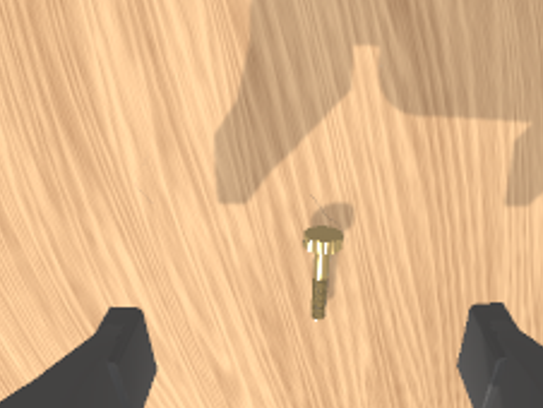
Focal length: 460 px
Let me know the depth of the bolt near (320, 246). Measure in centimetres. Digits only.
13.2
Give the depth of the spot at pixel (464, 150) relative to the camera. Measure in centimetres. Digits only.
13.0
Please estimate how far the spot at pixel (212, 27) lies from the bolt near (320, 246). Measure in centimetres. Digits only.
7.0
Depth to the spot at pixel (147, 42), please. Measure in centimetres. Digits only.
12.6
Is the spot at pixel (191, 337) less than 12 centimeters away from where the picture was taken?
no
